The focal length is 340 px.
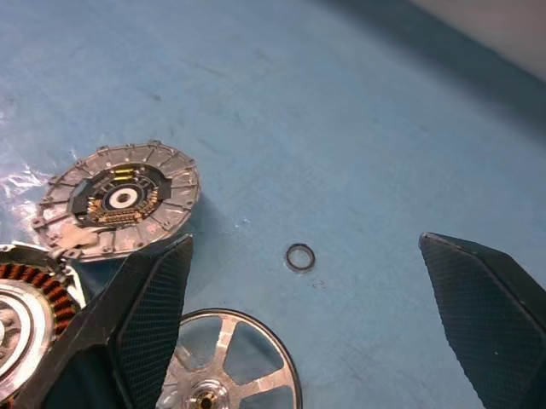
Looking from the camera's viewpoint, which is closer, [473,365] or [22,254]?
[473,365]

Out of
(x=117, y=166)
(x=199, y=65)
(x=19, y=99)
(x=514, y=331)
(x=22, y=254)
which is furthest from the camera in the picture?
(x=199, y=65)

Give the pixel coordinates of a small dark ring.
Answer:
(299,256)

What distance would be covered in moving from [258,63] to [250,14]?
0.10 m

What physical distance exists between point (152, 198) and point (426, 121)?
30.0 cm

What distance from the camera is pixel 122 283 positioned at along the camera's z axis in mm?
71

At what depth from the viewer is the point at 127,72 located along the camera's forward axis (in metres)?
0.31

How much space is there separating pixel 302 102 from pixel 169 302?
0.29 m

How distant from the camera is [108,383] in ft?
0.20

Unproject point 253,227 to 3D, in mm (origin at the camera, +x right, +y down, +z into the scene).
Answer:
(-11, 16, 244)

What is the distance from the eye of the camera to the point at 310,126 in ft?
1.04

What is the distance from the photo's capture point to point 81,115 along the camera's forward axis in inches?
10.62

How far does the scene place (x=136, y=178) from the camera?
0.677 feet

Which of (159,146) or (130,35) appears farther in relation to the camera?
(130,35)

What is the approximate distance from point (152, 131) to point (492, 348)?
0.27 metres

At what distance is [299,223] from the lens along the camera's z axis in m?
0.25

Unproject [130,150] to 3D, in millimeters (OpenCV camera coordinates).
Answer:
(-92, -36, 222)

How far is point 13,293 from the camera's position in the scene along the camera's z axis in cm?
15.9
